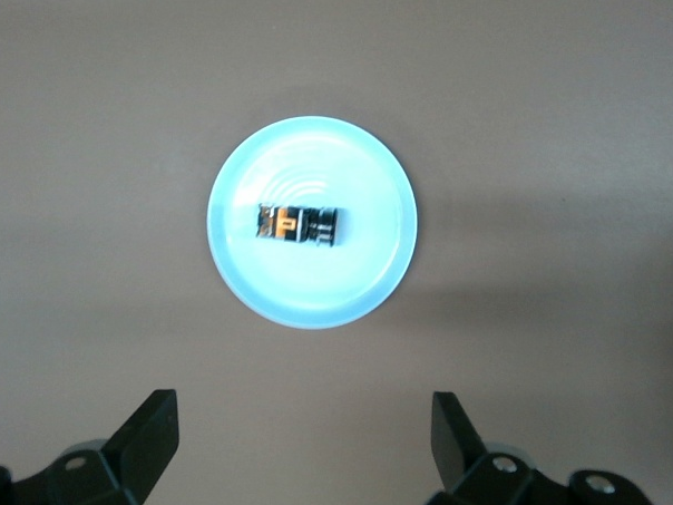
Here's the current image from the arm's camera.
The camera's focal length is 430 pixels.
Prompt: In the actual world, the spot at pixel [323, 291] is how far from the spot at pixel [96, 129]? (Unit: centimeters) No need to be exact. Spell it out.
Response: twenty-six centimetres

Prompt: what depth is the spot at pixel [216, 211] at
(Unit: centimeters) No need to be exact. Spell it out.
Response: thirty-nine centimetres

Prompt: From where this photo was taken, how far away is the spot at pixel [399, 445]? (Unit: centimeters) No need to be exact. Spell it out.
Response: forty-one centimetres

